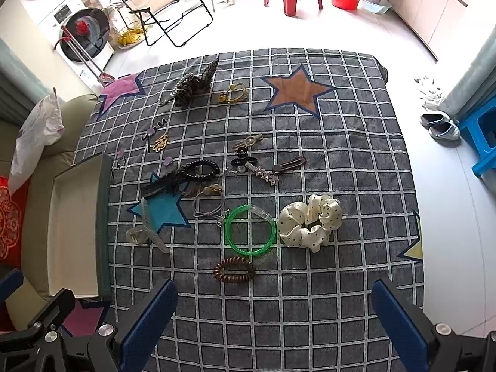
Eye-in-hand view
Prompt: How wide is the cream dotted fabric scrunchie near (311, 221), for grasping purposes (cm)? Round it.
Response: Approx. 9 centimeters.

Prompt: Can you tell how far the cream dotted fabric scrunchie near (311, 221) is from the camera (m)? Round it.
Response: Approx. 0.33 meters.

